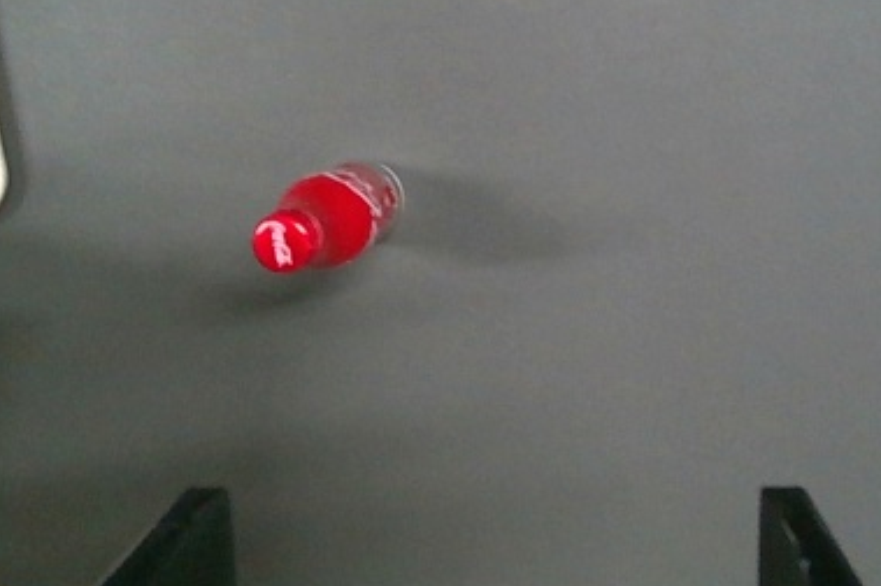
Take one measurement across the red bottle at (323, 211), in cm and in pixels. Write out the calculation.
Actual span ≈ 4.9 cm
Endpoints: (307, 177), (348, 260)
Span in pixels = √((348 - 307)² + (260 - 177)²) = 93 px
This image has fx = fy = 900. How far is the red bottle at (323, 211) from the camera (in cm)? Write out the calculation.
Depth = focal length × actual span / span in pixels = 900 × 4.9 / 93 = 47.4 cm
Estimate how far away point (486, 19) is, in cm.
58.6
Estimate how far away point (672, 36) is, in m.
0.589
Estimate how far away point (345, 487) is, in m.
0.616
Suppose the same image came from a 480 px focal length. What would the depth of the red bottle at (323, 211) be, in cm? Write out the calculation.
Depth = focal length × actual span / span in pixels = 480 × 4.9 / 93 = 25.3 cm
